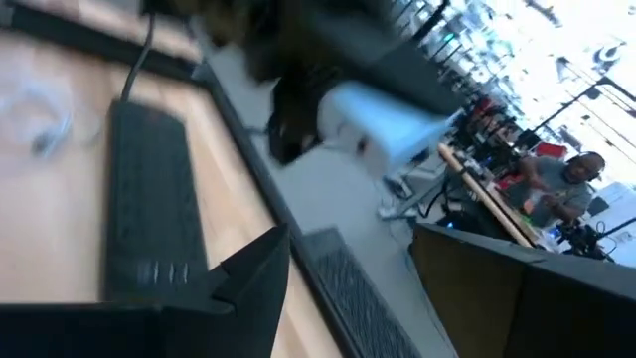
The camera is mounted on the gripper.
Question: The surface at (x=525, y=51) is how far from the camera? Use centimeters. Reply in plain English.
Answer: The surface at (x=525, y=51) has a depth from the camera of 304.4 cm.

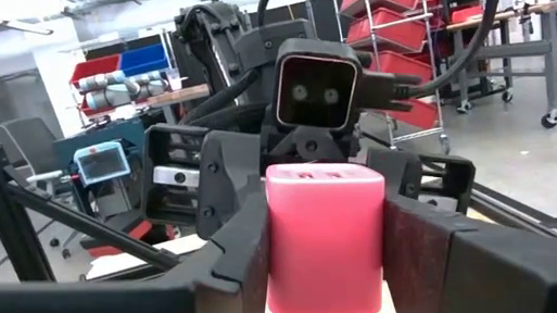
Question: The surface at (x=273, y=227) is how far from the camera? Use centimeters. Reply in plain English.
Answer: The surface at (x=273, y=227) has a depth from the camera of 9.4 cm.

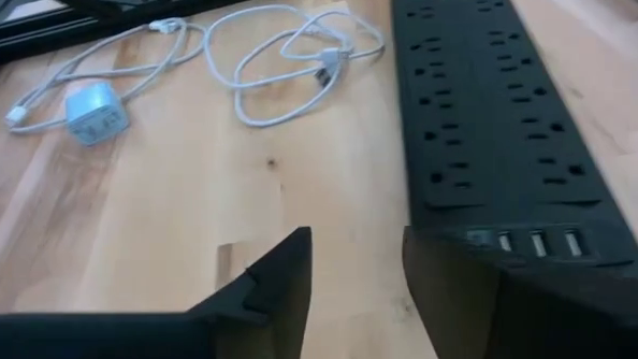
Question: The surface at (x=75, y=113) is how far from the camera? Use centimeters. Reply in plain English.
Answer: The surface at (x=75, y=113) has a depth from the camera of 29.7 cm.

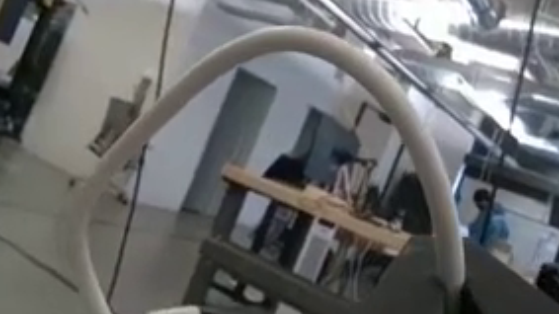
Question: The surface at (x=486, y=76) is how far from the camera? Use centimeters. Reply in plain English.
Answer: The surface at (x=486, y=76) has a depth from the camera of 488.4 cm.

